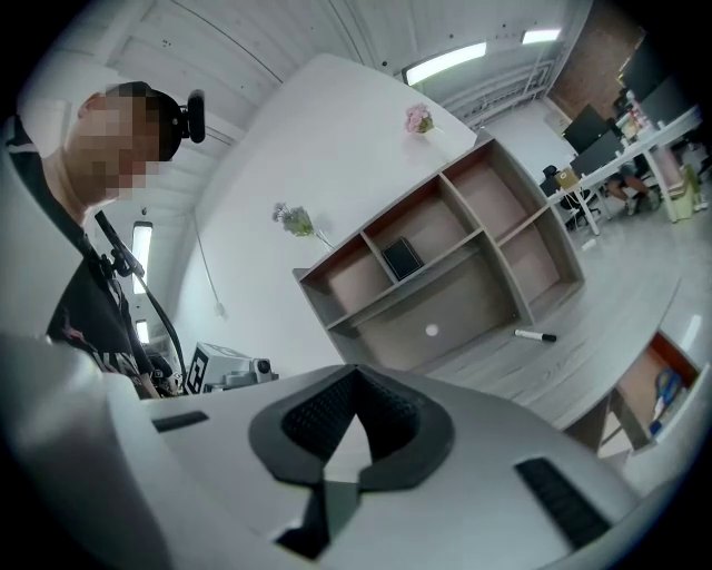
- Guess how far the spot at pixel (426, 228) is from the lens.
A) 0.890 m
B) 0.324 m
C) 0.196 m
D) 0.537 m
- D) 0.537 m
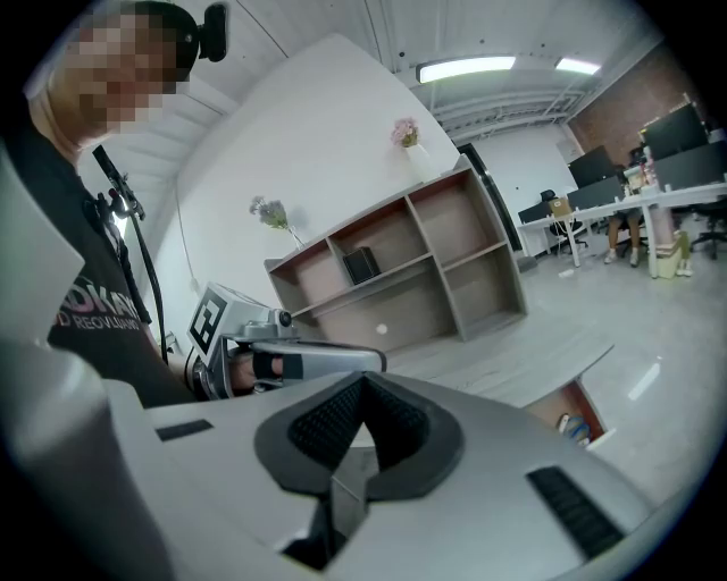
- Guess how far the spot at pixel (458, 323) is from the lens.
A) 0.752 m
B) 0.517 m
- B) 0.517 m
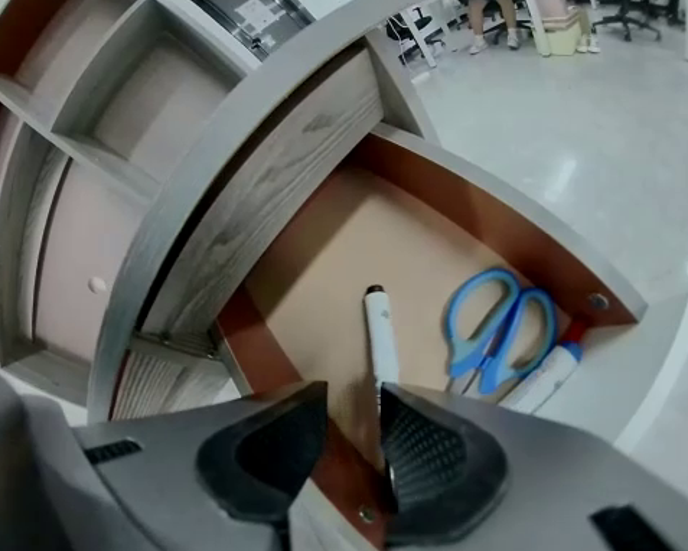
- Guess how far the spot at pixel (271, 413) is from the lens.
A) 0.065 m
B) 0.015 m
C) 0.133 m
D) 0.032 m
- A) 0.065 m
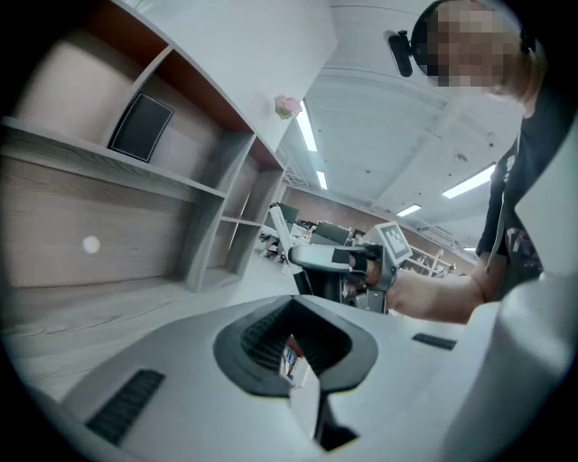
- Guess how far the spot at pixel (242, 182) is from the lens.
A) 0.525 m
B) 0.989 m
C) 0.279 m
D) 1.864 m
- A) 0.525 m
